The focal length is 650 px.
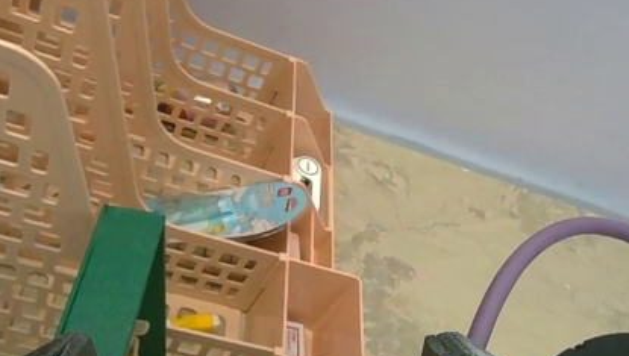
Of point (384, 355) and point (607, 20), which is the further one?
point (607, 20)

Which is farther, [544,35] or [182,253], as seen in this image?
[544,35]

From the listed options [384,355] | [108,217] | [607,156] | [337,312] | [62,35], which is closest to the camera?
[108,217]

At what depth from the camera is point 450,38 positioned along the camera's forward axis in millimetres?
711

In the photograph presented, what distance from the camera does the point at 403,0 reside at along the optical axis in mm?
677

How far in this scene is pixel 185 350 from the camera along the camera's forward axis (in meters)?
0.43

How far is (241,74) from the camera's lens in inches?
26.13

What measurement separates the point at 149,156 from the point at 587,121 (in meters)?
0.55

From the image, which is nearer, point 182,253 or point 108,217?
point 108,217

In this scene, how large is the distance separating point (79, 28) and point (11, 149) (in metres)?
0.07

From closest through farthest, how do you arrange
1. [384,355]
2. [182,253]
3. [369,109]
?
[182,253], [384,355], [369,109]

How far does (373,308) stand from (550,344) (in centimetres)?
21.5

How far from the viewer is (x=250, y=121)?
60.8 cm

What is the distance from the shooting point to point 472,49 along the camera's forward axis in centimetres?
72.2

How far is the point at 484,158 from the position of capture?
0.84m

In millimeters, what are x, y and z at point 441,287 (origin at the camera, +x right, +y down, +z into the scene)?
(130, 113, 665)

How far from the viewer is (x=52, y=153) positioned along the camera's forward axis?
29.1 centimetres

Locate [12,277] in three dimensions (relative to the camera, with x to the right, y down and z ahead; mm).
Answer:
(-172, 57, 362)

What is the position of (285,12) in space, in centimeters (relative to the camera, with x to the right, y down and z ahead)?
(-3.0, -16.8, 68.5)

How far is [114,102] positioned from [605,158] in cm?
68.3

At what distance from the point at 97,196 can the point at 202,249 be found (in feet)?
0.29

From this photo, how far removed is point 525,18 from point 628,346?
1.659 feet

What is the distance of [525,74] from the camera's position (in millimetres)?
750
